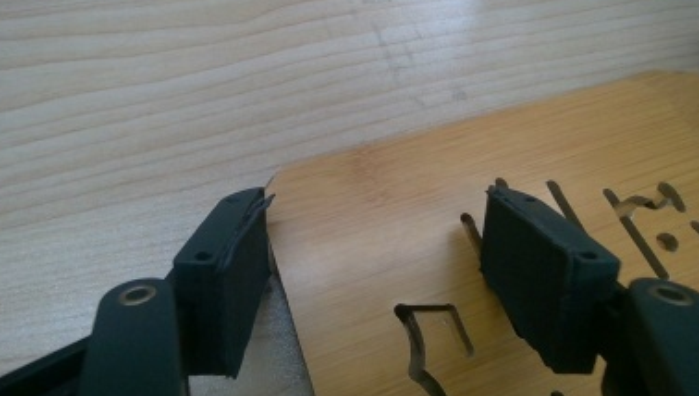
> Find the depth of the coaster at (459,278). Measure in inches. A rough figure will do.
About 4 inches.
> Which has the lower depth value, the surface at (354,97) or the surface at (426,300)?
It's the surface at (426,300).
> Checking: how far is the surface at (483,136) from my camera right now in inches? A rough figure will do.
The camera is 5 inches from the surface at (483,136).
> I want to know how far the surface at (483,136) is from the coaster at (459,278). Measure in inches. A rough figure will do.
I get 2 inches.
> the depth at the surface at (581,110) in inches? A rough figure will do.
It's 6 inches away.
> Which object, the surface at (509,30) or the surface at (596,274), has more distance to the camera?
Probably the surface at (509,30).
